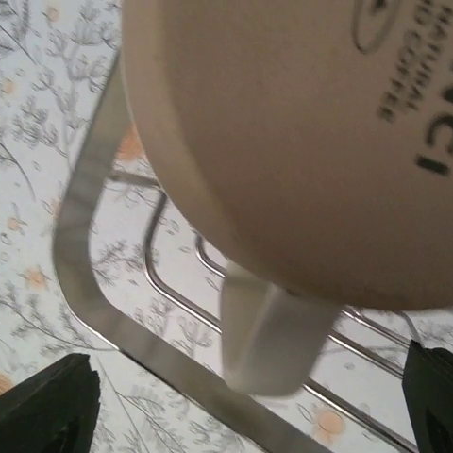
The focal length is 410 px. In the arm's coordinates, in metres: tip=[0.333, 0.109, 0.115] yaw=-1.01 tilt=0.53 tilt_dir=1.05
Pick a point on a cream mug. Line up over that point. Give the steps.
Cream mug: at (395, 143)
Spot straight below the gripper: (260, 374)
Error right in the picture ≈ 0.030 m
Error up in the picture ≈ 0.046 m
Picture right, in the arm's axes = (cos(yaw), sin(yaw)) = (cos(-1.01), sin(-1.01)) = (0.532, -0.847)
Picture up, in the arm's axes = (-sin(yaw), cos(yaw)) = (0.847, 0.532)
Move = error right · picture right + error up · picture up = 0.030 · (0.532, -0.847) + 0.046 · (0.847, 0.532) = (0.055, -0.001) m
Goal = tip + move = (0.333, 0.109) + (0.055, -0.001) = (0.388, 0.108) m
Length of the move = √(0.055² + (-0.001)²) = 0.055 m
Lined up before moving (within 0.02 m)? 0.055 ≥ 0.02, so no
